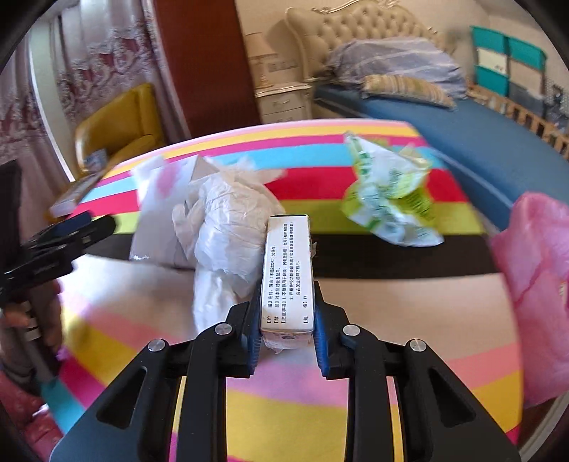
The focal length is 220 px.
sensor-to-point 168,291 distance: 0.163m
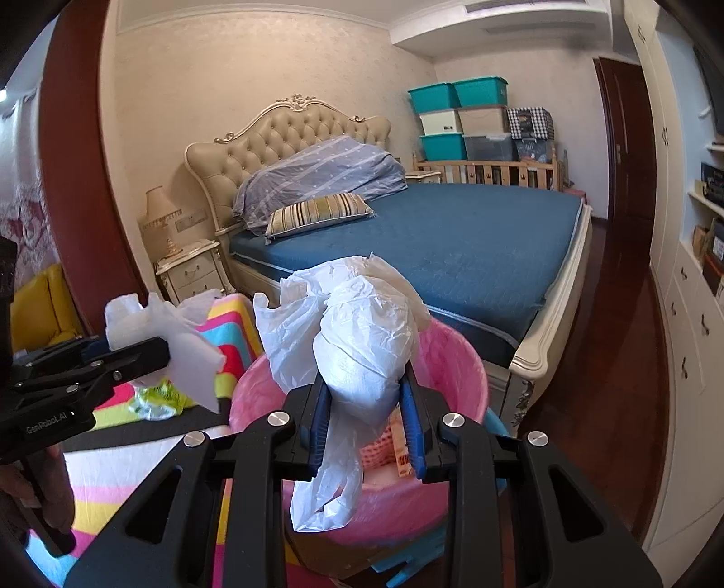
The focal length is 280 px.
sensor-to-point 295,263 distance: 1.146m
